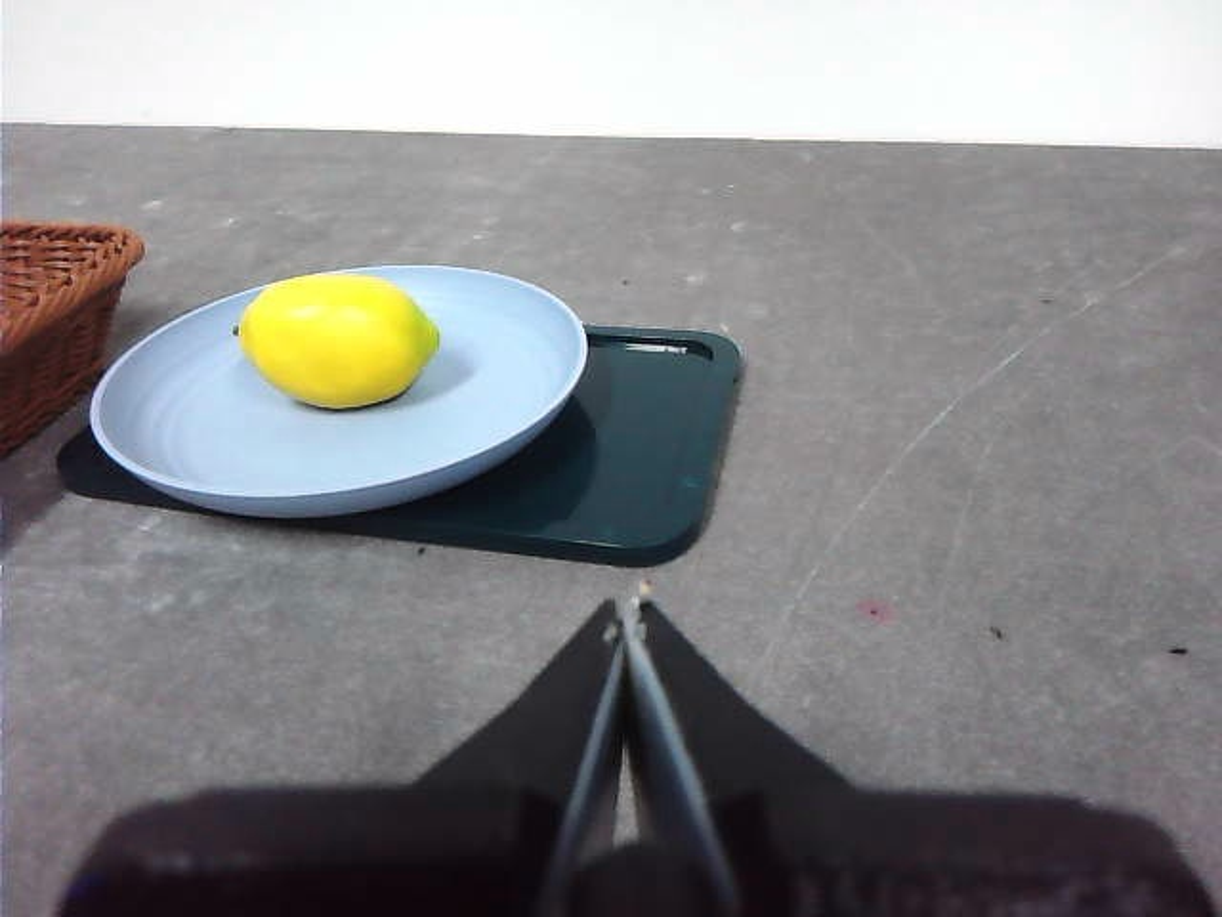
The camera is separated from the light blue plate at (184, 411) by 36.6 centimetres.
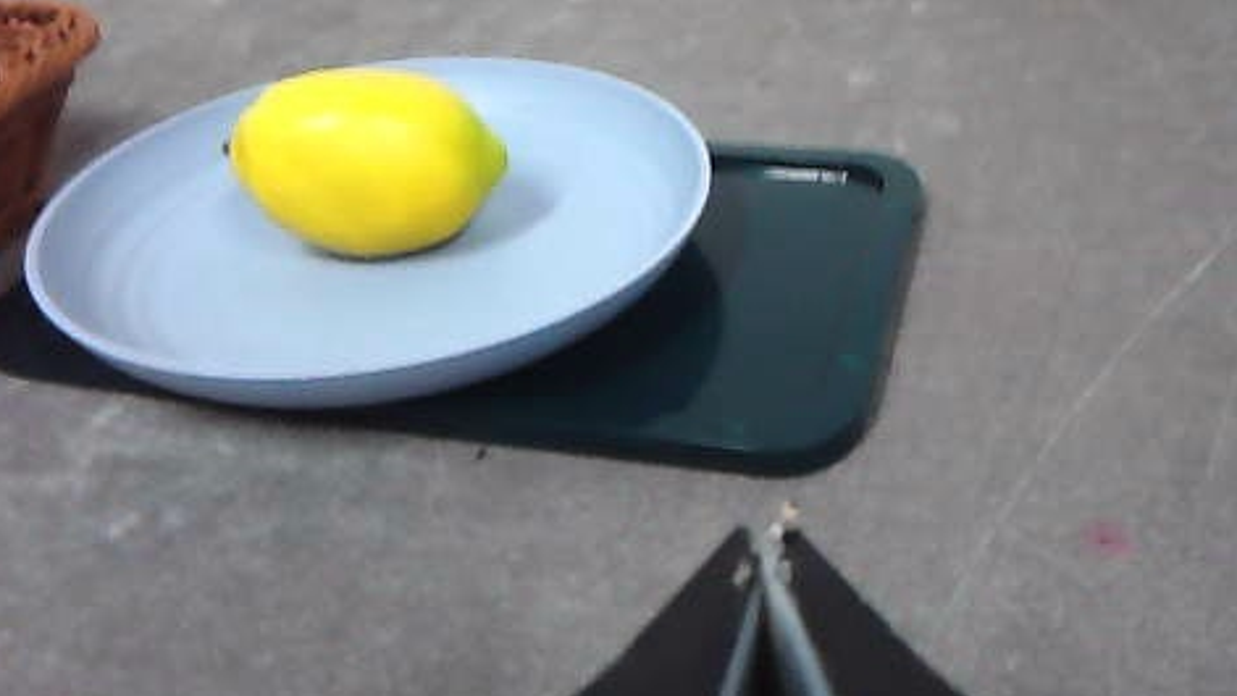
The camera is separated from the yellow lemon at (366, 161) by 34.1 centimetres.
